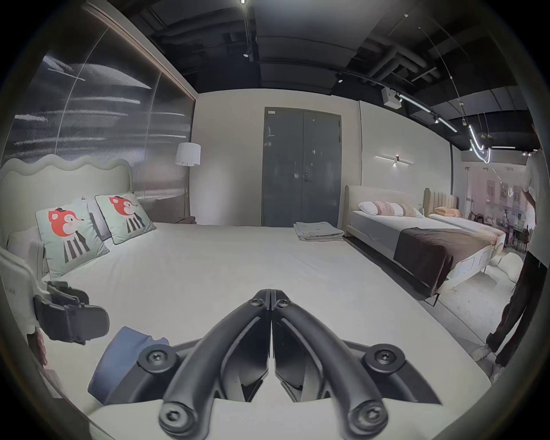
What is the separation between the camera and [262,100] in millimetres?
2461

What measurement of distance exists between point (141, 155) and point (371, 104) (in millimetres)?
4128

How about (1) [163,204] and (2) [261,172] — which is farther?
(2) [261,172]

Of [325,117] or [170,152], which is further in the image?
[325,117]

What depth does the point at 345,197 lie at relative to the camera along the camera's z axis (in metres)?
2.808

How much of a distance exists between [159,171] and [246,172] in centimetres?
144.3

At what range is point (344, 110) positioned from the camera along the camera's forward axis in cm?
252.1

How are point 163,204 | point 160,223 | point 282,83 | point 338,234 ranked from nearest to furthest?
point 338,234, point 160,223, point 163,204, point 282,83

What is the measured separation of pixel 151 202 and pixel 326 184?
2799mm

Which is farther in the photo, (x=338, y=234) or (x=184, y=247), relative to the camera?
(x=338, y=234)

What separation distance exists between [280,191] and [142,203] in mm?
2137

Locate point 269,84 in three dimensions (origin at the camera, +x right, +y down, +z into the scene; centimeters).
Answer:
(-9.2, -249.5, 229.6)

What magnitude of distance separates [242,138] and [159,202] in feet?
5.713

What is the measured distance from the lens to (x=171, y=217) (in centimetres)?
218.9

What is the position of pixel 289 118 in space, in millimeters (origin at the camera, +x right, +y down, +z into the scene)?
(260, -1850, 2551)

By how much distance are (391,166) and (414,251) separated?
2.393m

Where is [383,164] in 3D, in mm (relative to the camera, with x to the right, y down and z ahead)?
(2211, -1154, 2712)

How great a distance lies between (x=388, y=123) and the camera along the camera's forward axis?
252.8 centimetres

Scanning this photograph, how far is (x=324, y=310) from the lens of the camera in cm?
40.1

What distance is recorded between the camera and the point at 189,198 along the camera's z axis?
2.766m

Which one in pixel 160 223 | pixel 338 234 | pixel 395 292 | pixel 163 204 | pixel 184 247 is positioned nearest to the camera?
pixel 395 292

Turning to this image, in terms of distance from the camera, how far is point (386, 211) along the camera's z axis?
2289mm

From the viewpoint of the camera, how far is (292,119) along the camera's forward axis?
8.386 ft
